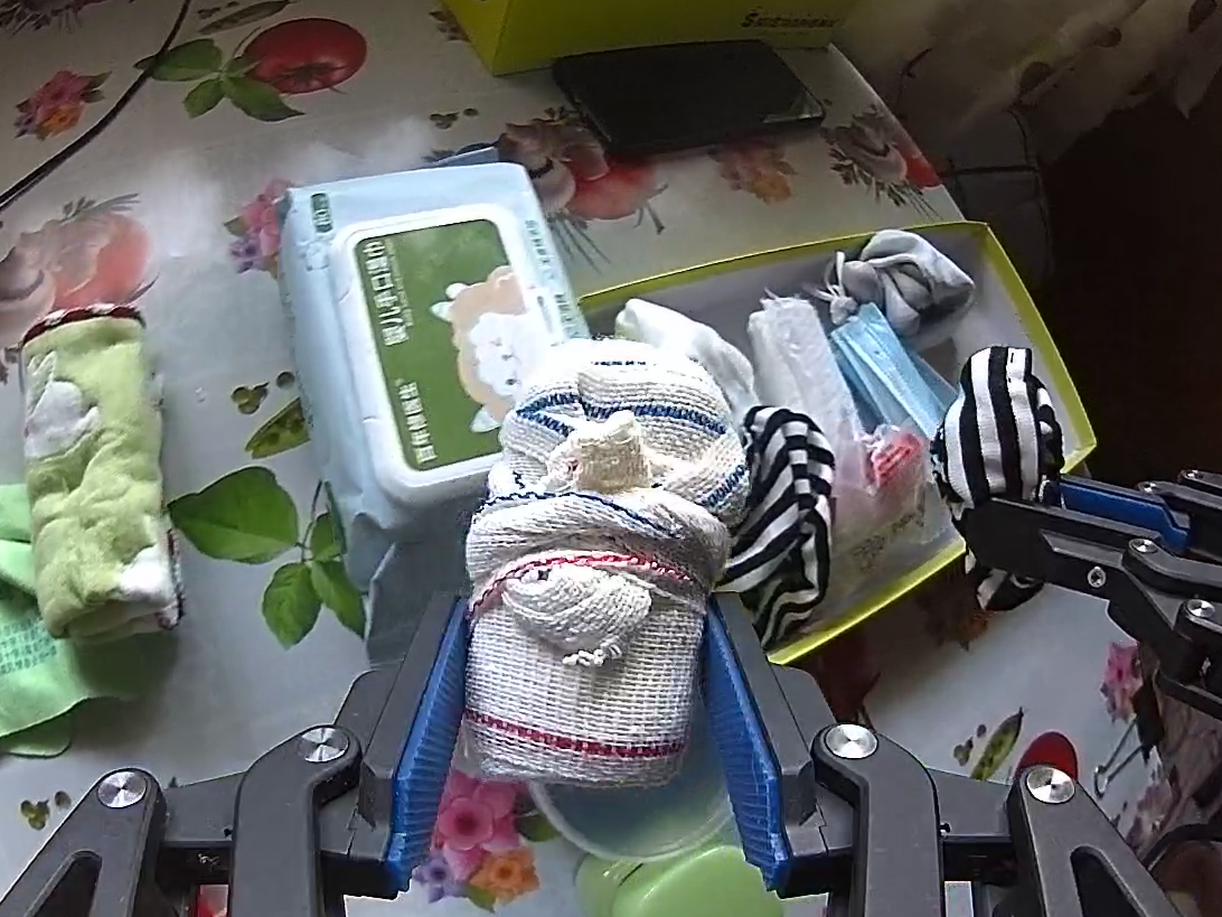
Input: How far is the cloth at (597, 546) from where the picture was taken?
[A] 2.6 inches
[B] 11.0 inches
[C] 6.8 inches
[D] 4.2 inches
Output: D
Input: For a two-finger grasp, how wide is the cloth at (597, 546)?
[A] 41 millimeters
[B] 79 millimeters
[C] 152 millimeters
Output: A
